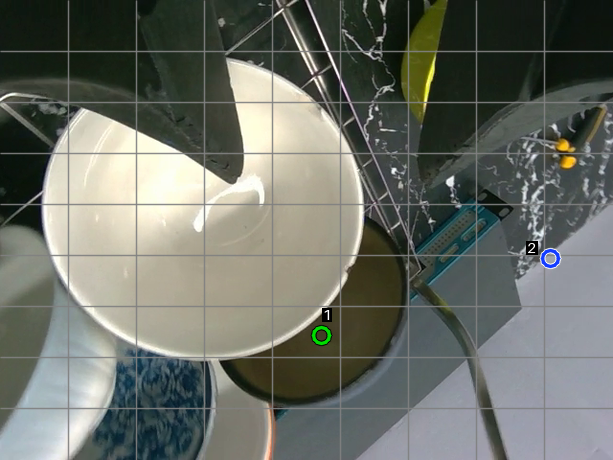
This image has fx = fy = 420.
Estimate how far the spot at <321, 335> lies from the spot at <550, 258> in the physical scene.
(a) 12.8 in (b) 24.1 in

(b)

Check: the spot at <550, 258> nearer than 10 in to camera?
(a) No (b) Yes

(a)

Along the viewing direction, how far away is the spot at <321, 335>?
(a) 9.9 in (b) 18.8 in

(a)

